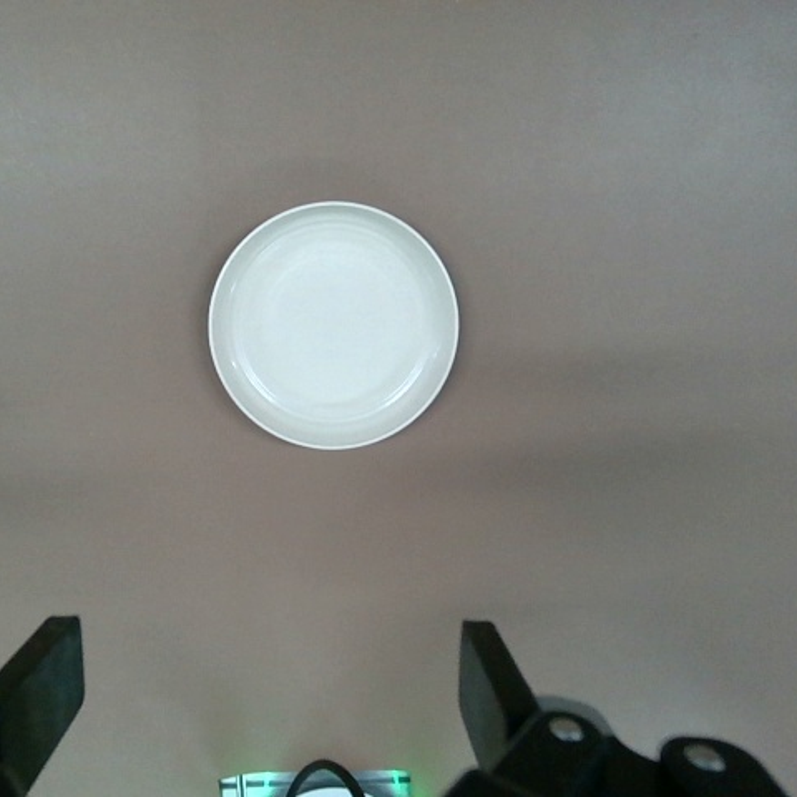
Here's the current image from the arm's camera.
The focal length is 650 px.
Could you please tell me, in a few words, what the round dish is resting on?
A plain greyish-brown surface
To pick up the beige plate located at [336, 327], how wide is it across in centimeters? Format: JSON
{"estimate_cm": 19.9}
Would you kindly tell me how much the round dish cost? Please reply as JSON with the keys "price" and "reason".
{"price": null, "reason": "The price can't be told from the photo."}
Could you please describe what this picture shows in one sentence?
A round white plate sits on a plain greyish-brown surface, with the black jaws of a gripper and a green-lit device with a dark cable at the bottom edge.
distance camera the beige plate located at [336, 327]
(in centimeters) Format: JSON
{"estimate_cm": 53.0}
